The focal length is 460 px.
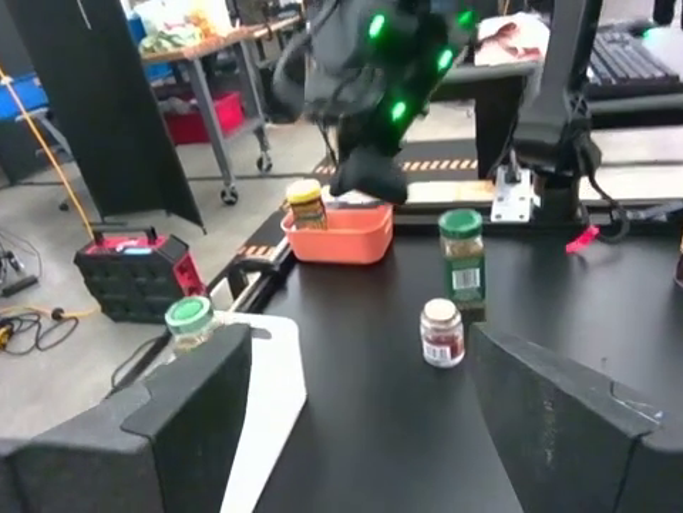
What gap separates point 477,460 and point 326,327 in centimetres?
23.4

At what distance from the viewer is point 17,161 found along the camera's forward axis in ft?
13.326

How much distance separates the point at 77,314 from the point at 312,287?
2.104 meters

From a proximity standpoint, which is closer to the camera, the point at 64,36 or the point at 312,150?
the point at 64,36

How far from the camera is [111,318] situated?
2122 millimetres

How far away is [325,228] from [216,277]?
177.1 centimetres

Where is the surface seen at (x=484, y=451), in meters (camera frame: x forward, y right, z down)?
(0.384, 0.118, 0.161)

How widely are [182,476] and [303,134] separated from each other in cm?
418.5

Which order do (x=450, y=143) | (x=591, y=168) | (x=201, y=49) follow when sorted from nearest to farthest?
(x=591, y=168) < (x=201, y=49) < (x=450, y=143)

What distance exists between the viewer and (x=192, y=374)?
0.247 ft

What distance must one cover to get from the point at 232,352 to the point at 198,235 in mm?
2817

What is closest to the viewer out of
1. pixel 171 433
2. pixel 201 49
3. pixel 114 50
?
pixel 171 433

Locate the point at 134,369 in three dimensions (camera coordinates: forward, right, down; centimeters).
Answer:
(180.9, -83.5, 45.6)

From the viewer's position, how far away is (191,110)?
9.584 feet

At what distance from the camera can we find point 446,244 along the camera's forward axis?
1.648 ft

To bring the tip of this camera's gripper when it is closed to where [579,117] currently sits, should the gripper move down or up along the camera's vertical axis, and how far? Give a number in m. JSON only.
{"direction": "up", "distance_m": 0.184}

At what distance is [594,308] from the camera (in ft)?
1.646

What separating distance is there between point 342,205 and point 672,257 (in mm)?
455

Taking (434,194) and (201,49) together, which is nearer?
(434,194)

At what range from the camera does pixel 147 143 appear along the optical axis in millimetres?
2633

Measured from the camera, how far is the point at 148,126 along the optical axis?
254.3cm

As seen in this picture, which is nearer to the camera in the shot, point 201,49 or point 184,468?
point 184,468

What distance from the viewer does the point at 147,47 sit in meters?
2.620

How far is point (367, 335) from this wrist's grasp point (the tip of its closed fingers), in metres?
0.424

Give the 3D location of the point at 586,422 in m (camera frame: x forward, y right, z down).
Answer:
(0.067, 0.035, 0.024)

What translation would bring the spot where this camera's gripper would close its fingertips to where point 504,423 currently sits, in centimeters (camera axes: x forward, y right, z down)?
(-1.9, 2.7, 1.2)

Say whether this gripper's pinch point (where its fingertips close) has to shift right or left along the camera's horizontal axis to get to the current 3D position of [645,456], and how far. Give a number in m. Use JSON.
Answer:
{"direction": "right", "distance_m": 0.032}
